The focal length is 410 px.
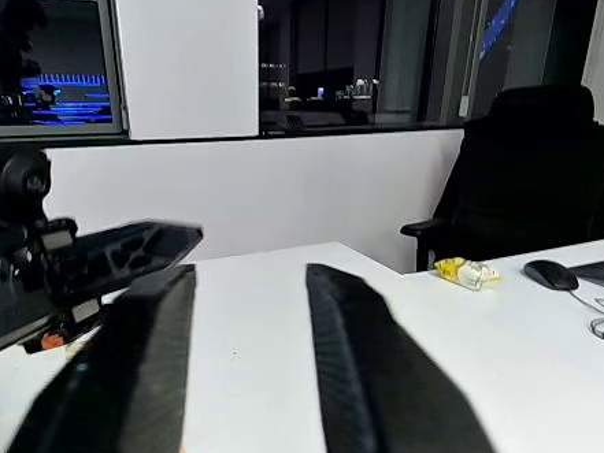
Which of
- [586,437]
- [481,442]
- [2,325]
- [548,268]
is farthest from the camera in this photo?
[548,268]

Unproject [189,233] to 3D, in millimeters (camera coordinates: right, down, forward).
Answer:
(-58, 4, 210)

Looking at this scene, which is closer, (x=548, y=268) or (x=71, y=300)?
(x=71, y=300)

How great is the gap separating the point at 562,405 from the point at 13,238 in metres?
0.566

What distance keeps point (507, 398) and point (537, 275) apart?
0.400 m

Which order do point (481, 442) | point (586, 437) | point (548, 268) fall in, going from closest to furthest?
point (481, 442)
point (586, 437)
point (548, 268)

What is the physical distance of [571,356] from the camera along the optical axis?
23.21 inches

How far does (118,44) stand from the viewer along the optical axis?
1.307 metres

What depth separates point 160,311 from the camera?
74 millimetres

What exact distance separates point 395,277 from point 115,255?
2.253ft

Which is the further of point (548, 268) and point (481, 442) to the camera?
point (548, 268)

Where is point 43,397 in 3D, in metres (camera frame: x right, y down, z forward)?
(-0.040, 0.026, 0.059)

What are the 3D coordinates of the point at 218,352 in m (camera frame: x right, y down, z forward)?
(-0.117, 0.176, 0.562)

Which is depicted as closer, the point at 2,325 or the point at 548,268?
the point at 2,325

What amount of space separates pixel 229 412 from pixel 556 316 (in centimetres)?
55.1

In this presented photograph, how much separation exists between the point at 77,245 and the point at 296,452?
0.300m

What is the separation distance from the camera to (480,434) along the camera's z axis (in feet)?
0.187

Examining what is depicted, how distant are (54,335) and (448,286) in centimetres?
71.0

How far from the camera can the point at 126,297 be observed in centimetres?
7.8

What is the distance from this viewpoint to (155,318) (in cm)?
7.1

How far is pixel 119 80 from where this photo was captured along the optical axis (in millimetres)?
1377

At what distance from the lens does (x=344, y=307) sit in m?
0.076

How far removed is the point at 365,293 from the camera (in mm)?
81
